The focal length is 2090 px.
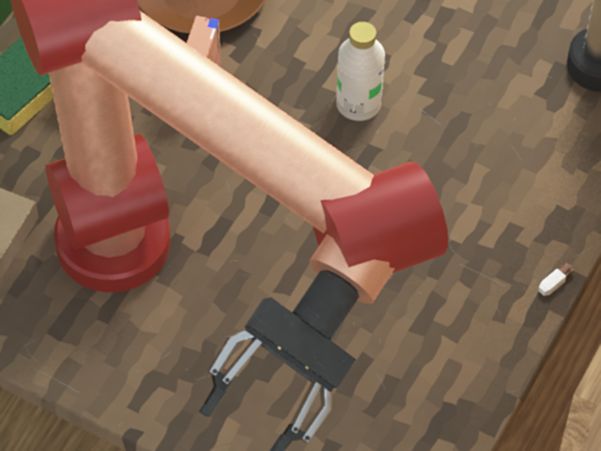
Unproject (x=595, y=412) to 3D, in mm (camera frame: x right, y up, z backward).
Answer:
(242, -154, -1716)

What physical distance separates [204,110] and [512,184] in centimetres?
52.2

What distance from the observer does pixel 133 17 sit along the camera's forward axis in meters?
2.075

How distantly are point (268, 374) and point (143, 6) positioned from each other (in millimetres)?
525

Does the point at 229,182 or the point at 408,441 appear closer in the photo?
the point at 408,441

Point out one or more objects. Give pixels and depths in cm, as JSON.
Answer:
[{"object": "bottle", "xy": [360, 73], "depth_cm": 242.5}, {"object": "plug", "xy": [555, 279], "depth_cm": 236.8}]

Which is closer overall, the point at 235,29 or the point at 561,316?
the point at 561,316

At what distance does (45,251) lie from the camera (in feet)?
7.859

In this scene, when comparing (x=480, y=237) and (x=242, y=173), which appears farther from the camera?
(x=480, y=237)

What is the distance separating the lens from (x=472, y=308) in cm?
236.1

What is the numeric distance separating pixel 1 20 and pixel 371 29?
677 mm

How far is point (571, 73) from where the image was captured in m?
2.532

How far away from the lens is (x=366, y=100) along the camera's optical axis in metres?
2.469

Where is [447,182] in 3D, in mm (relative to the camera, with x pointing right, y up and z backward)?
(172, 50, -2454)

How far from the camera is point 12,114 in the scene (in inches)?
96.70

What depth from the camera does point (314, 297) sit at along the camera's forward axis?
6.759ft

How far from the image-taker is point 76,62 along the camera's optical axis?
6.868 feet

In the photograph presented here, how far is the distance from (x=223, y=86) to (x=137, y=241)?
336mm
